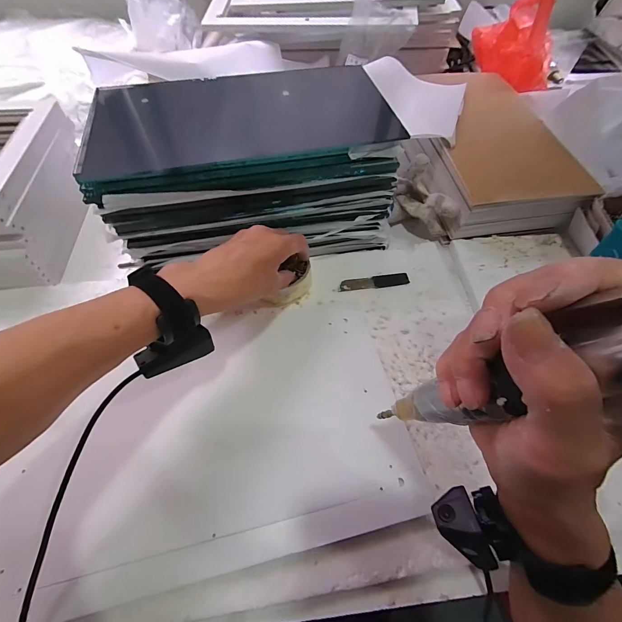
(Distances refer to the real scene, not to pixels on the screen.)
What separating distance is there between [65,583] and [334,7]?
0.935 meters

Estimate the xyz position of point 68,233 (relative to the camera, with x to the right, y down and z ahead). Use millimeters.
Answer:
(-380, -121, 497)

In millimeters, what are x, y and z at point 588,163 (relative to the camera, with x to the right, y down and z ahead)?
(457, -243, 521)

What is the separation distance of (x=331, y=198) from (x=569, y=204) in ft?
1.271

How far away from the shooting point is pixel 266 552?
0.292m

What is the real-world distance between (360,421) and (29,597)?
317 millimetres

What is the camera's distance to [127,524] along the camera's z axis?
0.990ft

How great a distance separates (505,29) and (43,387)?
0.973m

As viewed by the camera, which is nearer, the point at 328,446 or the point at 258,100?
the point at 328,446

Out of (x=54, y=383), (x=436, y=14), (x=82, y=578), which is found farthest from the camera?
(x=436, y=14)

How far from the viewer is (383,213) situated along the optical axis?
44.7 centimetres

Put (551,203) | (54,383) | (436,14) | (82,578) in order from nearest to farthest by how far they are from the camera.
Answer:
1. (54,383)
2. (82,578)
3. (551,203)
4. (436,14)

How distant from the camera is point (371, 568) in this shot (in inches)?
11.67

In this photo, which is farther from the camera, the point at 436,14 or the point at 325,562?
the point at 436,14

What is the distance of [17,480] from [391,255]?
531 millimetres

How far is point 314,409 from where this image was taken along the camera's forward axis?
14.11 inches

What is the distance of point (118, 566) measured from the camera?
0.936ft

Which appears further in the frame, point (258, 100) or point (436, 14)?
point (436, 14)

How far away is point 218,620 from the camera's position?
0.283 metres

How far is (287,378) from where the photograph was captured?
37.6 centimetres

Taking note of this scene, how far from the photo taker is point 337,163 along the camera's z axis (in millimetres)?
378

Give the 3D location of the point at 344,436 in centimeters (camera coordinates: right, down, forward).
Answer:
(3.7, 13.7, 34.3)

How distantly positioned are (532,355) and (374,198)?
35.1 cm
